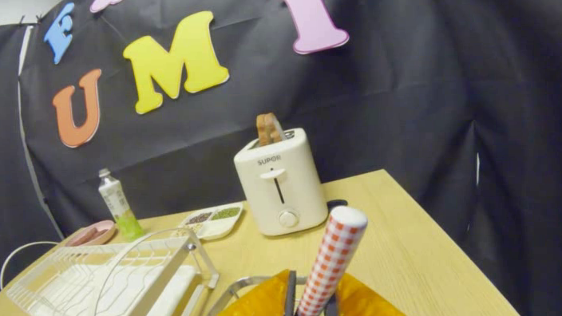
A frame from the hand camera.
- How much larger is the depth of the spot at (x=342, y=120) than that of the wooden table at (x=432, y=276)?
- about 50.1 centimeters
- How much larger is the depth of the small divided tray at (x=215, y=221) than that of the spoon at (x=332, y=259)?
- about 45.1 centimeters
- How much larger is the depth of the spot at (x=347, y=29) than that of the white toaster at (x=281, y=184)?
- about 26.9 centimeters
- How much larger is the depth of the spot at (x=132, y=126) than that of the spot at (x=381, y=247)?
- about 46.1 centimeters
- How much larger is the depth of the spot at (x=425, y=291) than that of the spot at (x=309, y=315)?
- about 9.0 centimeters
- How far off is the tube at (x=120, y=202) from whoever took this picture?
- about 52.5 centimeters
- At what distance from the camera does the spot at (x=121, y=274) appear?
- about 34.3 centimeters
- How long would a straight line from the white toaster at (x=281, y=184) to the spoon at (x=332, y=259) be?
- about 30.2 centimeters
